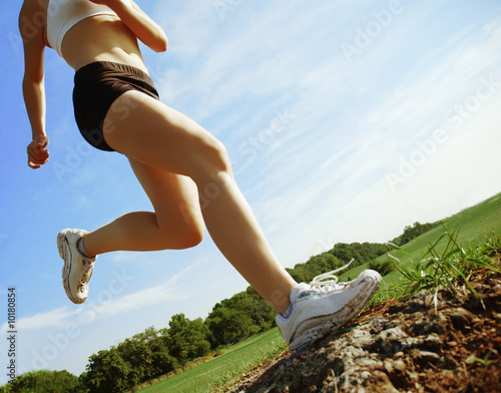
- Which sits further from the lens, the white sneaker located at (325, 306) or the spot at (37, 71)? Reply in plain English.
- For the spot at (37, 71) versus the white sneaker located at (325, 306), the deeper object is the spot at (37, 71).
- Order the spot at (61, 13) and the spot at (219, 177) by distance to the camera: which is closest? Reply in plain English.
- Between the spot at (61, 13) and the spot at (219, 177), the one closer to the camera is the spot at (219, 177).
- So how far away from us is the spot at (230, 198) in this picture? Reply in plain English.
- The camera depth at the spot at (230, 198) is 1.19 metres.
- Camera distance of the black running shorts? Reply in plain English.
- Looking through the camera, the black running shorts is about 1.27 metres away.
